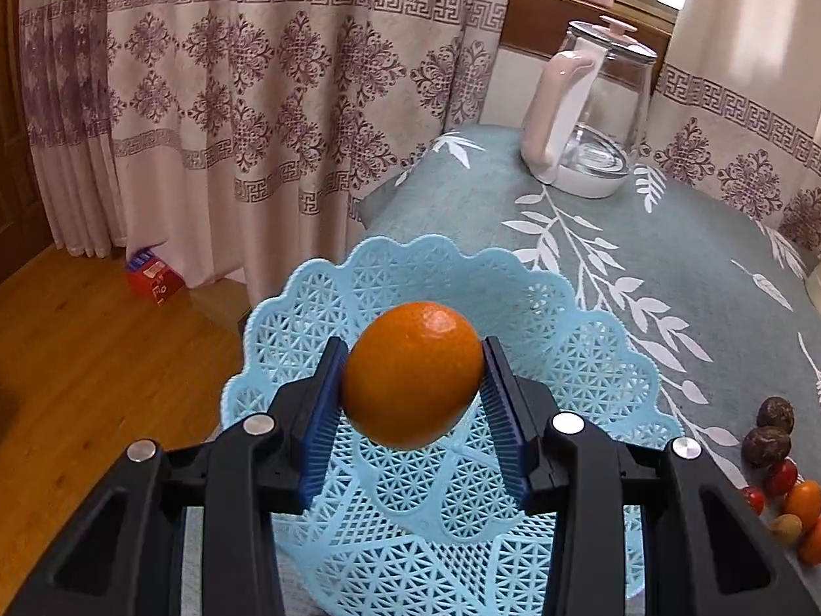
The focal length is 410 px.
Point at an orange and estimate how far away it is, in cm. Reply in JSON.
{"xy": [412, 372], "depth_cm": 9.9}
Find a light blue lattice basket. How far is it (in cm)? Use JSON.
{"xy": [416, 547], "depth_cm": 14.3}
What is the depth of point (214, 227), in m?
0.975
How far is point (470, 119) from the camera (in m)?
0.664
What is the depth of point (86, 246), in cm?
110.2
